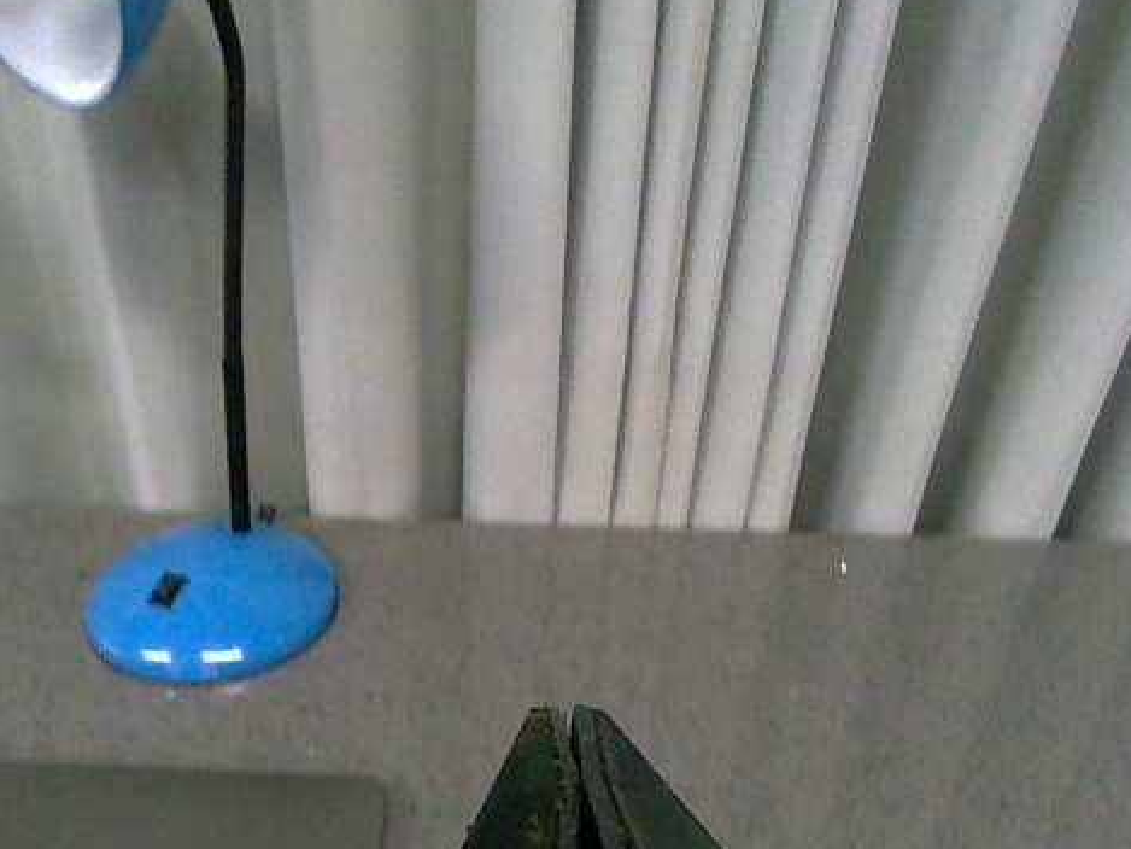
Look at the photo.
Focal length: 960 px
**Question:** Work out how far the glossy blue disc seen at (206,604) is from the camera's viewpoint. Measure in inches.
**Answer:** 19.9 inches

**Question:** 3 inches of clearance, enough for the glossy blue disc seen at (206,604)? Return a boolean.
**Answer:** false

